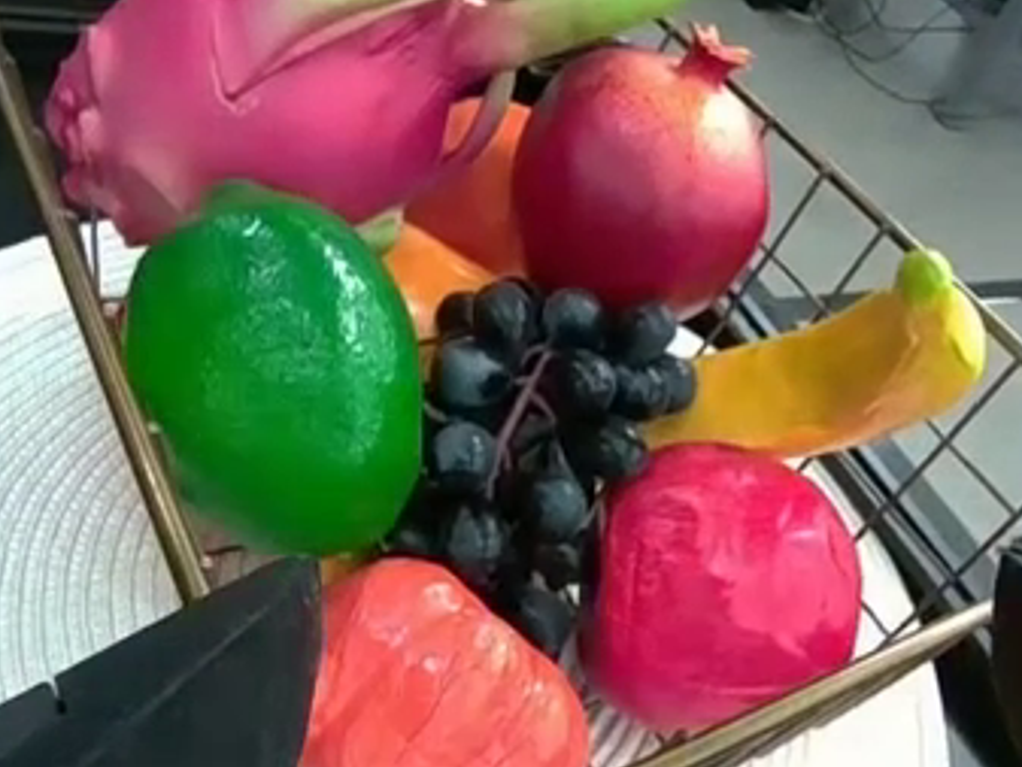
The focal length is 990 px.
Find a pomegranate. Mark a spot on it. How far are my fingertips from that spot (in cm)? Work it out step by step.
Where the fingertips would meet: pixel (678, 604), depth ≈ 10.9 cm
Pomegranate: pixel (638, 159), depth ≈ 26.4 cm
Ahead = object depth - fingertip depth = 26.4 - 10.9 = 15.5 cm
Right of the fingertips ≈ 0.4 cm
Down from the fingertips ≈ -9.3 cm
Total distance = √(ahead² + right² + down²) = √(15.5² + 0.4² + (-9.3)²) = 18.1 cm
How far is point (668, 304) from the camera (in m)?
0.283
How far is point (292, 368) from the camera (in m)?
0.200
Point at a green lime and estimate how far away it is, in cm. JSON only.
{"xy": [268, 328], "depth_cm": 20.0}
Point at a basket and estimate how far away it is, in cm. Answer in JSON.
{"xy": [929, 565], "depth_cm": 35.6}
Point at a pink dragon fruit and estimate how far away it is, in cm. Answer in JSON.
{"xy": [280, 56], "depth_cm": 23.3}
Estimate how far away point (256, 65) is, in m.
0.233
